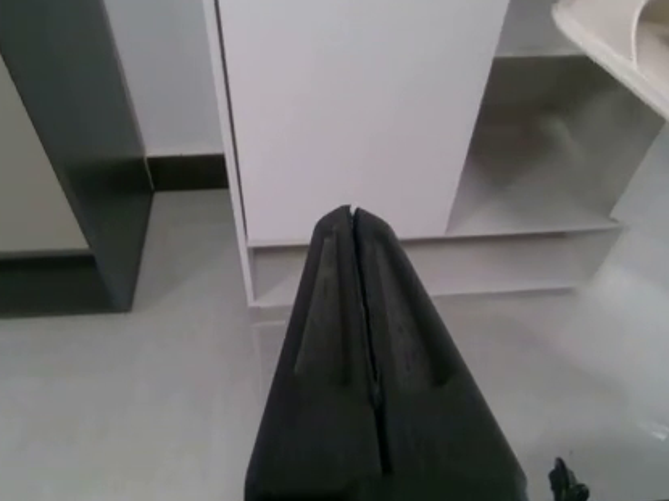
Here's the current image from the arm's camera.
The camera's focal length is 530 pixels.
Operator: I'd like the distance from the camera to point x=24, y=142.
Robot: 48.8 cm
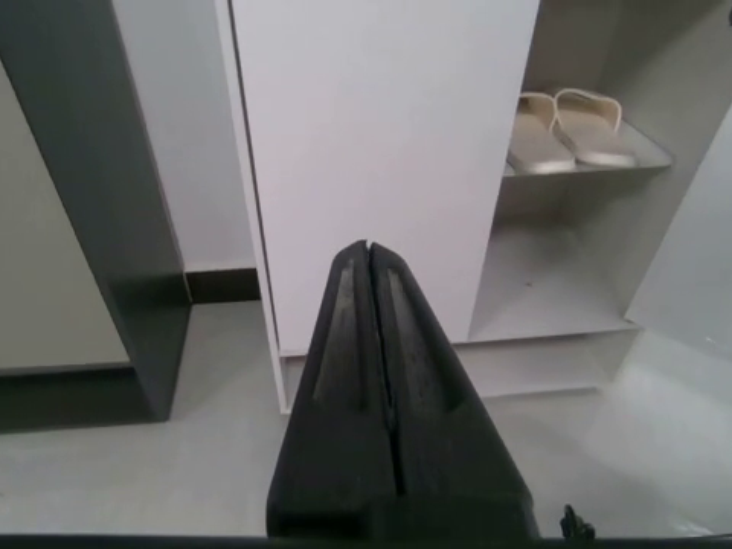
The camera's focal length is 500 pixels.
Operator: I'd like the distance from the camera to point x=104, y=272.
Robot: 52.1 cm
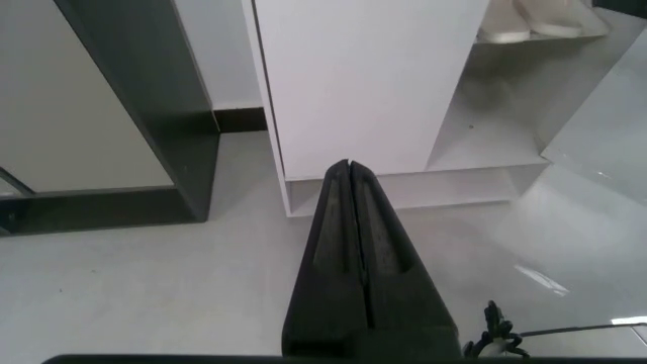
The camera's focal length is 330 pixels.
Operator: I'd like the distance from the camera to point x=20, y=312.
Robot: 56.8 cm
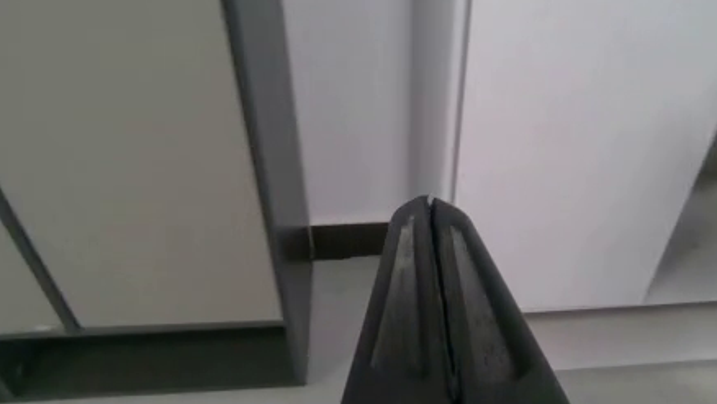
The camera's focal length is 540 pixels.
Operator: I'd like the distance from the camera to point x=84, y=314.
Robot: 58.7 cm
